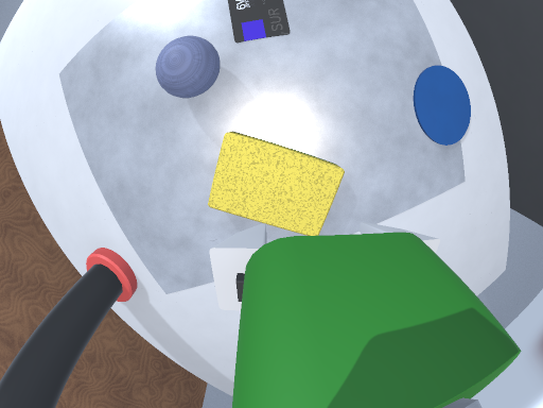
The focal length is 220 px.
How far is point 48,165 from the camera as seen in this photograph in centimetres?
21.6

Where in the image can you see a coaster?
(441, 105)

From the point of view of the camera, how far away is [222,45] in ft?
0.577

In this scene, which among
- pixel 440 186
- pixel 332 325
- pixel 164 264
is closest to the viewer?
pixel 332 325

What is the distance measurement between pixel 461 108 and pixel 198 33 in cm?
30.4

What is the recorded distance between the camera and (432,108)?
186mm

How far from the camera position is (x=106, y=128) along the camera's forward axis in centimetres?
20.2

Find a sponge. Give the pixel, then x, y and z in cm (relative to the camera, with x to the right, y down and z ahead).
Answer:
(274, 184), at (0.2, -1.7, 19.8)

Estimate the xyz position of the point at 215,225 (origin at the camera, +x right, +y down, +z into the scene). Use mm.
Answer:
(-61, 24, 242)

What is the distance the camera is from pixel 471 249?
0.254m

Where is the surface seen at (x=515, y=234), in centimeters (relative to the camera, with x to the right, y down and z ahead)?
(245.8, 30.4, 127.2)

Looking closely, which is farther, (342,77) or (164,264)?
(164,264)

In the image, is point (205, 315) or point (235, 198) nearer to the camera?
point (235, 198)

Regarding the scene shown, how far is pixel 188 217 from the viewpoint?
23.9cm

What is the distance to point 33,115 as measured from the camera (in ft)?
0.614

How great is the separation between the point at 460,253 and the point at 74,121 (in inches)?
22.83

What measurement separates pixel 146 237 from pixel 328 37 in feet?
0.994

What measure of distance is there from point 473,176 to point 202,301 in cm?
41.3

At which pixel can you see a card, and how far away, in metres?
[258,19], 0.165 metres

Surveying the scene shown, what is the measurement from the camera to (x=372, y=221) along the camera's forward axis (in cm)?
23.7

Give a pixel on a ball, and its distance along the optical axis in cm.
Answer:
(188, 66), 13.8 cm
